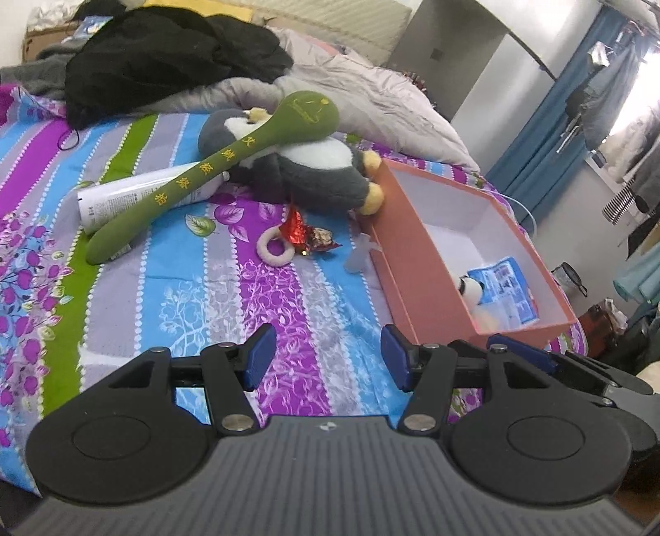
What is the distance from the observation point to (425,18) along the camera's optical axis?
1.56m

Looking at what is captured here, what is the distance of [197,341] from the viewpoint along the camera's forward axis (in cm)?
29.8

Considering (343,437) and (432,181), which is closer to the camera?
(343,437)

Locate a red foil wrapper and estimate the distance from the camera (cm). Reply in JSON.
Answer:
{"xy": [307, 237], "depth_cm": 44.9}

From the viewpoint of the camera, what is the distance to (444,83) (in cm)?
185.3

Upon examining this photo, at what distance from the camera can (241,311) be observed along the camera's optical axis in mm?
345

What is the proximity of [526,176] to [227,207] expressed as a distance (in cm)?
240.8

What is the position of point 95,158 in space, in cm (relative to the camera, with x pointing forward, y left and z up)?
(38.3, 38.7, 16.9)

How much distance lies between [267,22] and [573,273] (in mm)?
2605

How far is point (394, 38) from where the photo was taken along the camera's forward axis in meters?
1.66

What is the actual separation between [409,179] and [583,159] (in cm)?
210.9

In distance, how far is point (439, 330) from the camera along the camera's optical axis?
34.0cm

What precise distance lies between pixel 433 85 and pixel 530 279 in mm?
1990

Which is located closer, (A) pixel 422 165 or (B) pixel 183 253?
(B) pixel 183 253

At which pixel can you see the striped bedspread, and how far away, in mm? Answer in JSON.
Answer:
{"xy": [198, 288], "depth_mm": 339}

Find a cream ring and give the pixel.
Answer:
[274,250]

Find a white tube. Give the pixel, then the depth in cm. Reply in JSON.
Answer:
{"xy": [135, 198], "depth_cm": 33.6}

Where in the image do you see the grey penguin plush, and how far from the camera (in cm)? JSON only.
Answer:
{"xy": [313, 173], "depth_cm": 44.6}

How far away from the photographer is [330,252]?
47.7 cm

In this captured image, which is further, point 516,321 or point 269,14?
point 269,14

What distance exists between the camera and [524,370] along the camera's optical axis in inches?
2.97

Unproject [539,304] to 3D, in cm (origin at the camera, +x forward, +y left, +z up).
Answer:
(48.0, -39.5, -8.2)

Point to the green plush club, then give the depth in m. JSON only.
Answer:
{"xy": [229, 161], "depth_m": 0.393}
